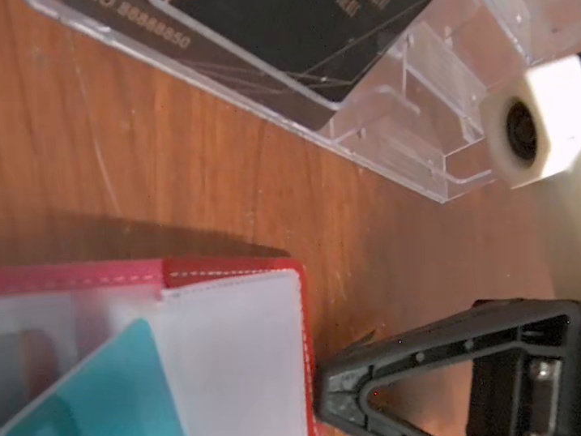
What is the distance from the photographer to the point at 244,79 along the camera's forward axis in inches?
6.14

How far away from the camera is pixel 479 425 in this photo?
0.171m

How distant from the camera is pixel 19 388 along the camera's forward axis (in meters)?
0.088

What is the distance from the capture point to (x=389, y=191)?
223 millimetres

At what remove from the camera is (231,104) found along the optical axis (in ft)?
0.525

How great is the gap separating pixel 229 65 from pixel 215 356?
70mm

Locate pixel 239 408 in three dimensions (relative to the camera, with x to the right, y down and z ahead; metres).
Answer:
(-0.012, 0.042, 0.124)

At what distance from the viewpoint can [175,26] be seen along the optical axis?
13.5 centimetres

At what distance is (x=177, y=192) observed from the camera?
0.138m

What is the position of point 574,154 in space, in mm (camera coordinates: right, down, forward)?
(91, -18, 171)

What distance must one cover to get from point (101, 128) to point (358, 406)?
9.5 cm

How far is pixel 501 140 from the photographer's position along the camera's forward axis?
0.193 meters

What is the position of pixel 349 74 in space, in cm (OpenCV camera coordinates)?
(1.9, -3.8, 17.1)

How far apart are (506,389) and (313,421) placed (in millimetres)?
62

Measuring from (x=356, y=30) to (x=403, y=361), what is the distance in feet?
0.290

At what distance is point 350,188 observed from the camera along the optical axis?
200mm

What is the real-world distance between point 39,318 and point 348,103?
0.382 ft

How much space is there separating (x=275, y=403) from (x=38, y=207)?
6.8 cm
